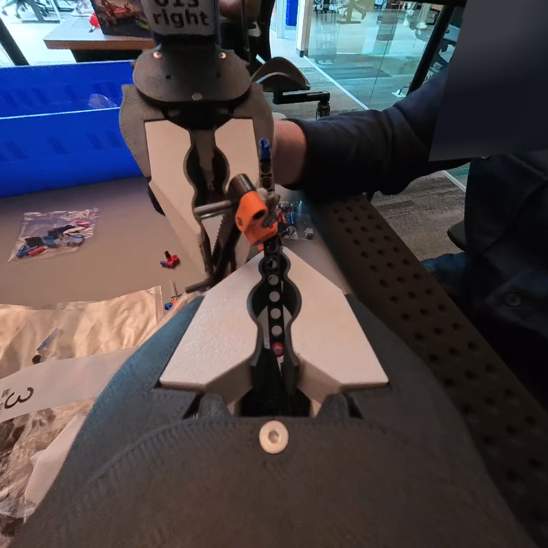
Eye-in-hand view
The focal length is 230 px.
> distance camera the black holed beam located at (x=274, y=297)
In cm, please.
The camera is 10.9 cm from the black holed beam located at (x=274, y=297).
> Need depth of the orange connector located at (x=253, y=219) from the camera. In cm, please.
Approximately 9.5 cm.
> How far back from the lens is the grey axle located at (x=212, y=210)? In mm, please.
Depth: 111 mm.
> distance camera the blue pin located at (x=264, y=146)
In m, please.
The depth is 0.118 m.
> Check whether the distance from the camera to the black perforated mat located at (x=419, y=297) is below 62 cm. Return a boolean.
true
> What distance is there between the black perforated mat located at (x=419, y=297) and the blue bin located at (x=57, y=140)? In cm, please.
Roughly 49.5 cm in a straight line.
